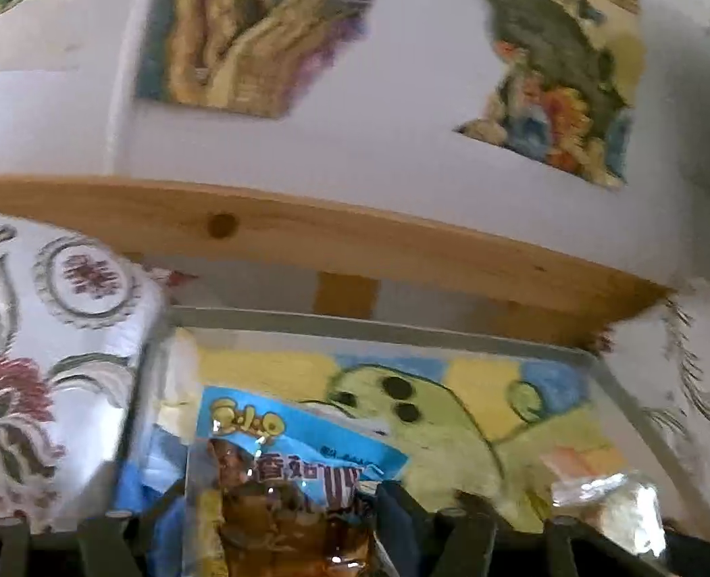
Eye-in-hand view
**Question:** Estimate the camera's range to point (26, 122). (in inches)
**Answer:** Somewhere near 13.4 in.

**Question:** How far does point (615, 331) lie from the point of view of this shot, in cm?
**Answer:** Somewhere near 43.7 cm.

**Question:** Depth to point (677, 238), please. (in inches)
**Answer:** 23.5 in, roughly.

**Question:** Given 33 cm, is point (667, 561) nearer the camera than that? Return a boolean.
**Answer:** true

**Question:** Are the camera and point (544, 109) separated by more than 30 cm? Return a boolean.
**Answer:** true

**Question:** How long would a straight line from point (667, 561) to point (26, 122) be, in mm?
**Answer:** Looks like 515 mm.

